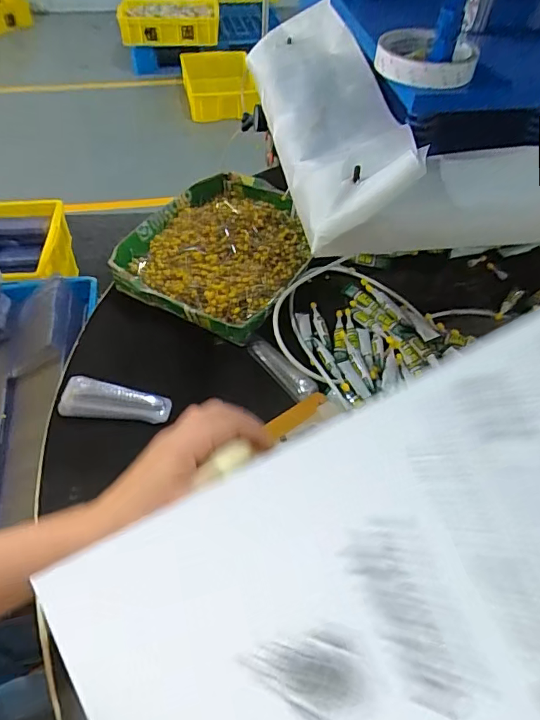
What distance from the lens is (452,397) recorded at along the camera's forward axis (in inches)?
6.15

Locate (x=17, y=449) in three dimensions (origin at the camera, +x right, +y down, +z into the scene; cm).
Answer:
(-36.7, 12.9, 72.7)

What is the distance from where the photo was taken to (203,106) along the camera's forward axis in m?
2.65

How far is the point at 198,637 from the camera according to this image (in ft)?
0.46

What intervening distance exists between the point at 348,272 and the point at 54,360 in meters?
0.46

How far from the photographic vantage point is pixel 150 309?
605 millimetres

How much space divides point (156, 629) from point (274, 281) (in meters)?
0.52

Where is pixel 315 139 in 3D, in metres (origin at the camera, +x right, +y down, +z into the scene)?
(0.049, -0.236, 0.536)

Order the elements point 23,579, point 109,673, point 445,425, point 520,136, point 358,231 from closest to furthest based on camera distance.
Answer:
1. point 109,673
2. point 445,425
3. point 23,579
4. point 358,231
5. point 520,136

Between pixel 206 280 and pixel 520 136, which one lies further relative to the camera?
pixel 206 280

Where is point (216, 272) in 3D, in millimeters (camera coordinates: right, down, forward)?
(-64, -105, 600)

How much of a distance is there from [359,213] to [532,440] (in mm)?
315

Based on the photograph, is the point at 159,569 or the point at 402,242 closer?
the point at 159,569

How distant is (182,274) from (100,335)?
120mm

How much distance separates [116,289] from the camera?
0.63 meters

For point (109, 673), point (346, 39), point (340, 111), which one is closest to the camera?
point (109, 673)

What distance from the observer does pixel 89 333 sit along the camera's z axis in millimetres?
583

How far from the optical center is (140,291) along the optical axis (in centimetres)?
58.9

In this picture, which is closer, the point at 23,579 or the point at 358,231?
the point at 23,579

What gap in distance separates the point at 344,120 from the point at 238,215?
0.19 metres

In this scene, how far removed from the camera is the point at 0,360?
790 millimetres

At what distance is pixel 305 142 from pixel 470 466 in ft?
1.47

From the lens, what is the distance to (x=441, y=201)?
1.487 feet
